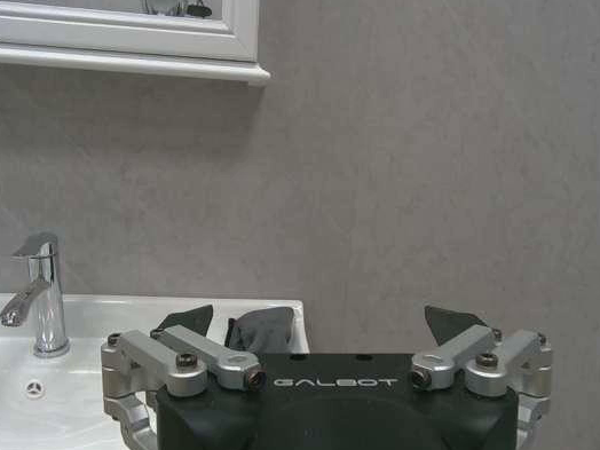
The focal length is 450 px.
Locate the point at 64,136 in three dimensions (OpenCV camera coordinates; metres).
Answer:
(-0.358, -0.134, 0.659)

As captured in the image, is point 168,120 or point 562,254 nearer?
point 168,120

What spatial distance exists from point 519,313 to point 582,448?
357 mm

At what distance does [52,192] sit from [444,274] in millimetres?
663

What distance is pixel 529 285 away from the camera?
2.627 ft

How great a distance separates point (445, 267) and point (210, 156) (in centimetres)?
44.6

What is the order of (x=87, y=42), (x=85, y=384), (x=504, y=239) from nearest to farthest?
(x=87, y=42) < (x=85, y=384) < (x=504, y=239)

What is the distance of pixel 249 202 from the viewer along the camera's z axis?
718 mm

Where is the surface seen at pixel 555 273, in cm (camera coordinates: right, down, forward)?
(46.5, 8.7, 79.9)

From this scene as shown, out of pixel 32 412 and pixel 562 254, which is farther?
pixel 562 254

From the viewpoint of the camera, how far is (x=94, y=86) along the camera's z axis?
25.46 inches

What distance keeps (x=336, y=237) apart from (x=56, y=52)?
48.3cm

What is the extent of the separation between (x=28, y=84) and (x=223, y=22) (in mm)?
317

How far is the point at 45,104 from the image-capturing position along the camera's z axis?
0.64 m

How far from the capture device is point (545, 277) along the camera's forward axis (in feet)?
2.62

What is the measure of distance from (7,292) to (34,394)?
7.30 inches

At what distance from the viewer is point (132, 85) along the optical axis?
2.142 ft

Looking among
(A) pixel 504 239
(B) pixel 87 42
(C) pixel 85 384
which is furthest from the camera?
(A) pixel 504 239

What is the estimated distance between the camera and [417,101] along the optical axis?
70.1cm

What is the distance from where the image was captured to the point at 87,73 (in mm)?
641

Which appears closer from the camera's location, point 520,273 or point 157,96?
point 157,96

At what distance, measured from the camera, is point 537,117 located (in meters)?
0.72

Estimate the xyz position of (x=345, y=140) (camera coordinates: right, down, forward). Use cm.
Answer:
(7.2, -13.7, 70.8)
